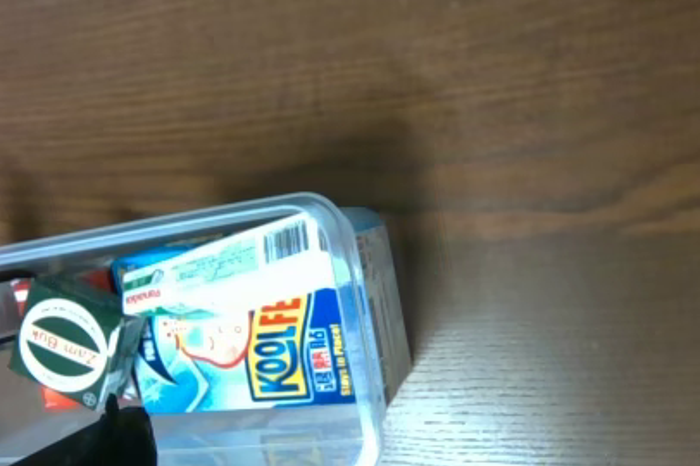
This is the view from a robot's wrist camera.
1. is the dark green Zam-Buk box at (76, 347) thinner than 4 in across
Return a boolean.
true
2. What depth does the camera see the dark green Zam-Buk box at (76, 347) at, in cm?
32.2 cm
